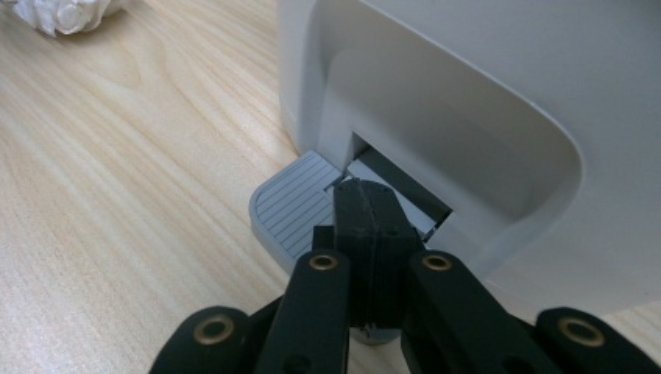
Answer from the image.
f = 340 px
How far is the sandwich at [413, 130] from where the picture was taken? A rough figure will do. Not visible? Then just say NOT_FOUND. NOT_FOUND
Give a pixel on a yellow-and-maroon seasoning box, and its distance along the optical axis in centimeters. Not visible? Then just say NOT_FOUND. NOT_FOUND
Do you have the grey pedal in sight? Answer yes or no. Yes.
How far from the camera would you say the spot at pixel [150, 329] is? A rough figure will do. 10 cm.
